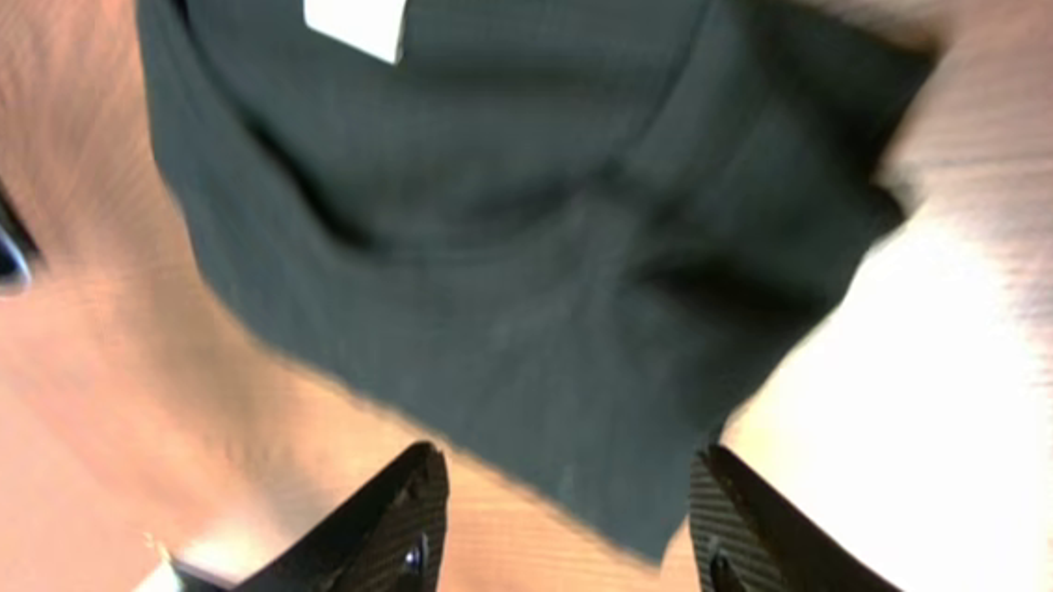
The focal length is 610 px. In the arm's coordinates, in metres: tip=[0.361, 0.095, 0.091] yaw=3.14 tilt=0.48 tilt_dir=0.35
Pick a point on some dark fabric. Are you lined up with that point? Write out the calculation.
Dark fabric: at (540, 222)
Going straight down, the gripper lands at: (718, 210)
Gap right in the image ≈ -0.057 m
Gap up in the image ≈ -0.021 m
Image right, in the arm's axes = (cos(yaw), sin(yaw)) = (cos(3.14), sin(3.14)) = (-1.000, 0.002)
Image up, in the arm's axes = (-sin(yaw), cos(yaw)) = (-0.002, -1.000)
Move = gap right × image right + gap up × image up = -0.057 × (-1.000, 0.002) + (-0.021) × (-0.002, -1.000) = (0.057, 0.021) m
Target = tip + move = (0.361, 0.095) + (0.057, 0.021) = (0.418, 0.116) m
Length of the move = √(0.057² + 0.021²) = 0.061 m
Lined up (within 0.02 m)? 0.061 ≥ 0.02, so no
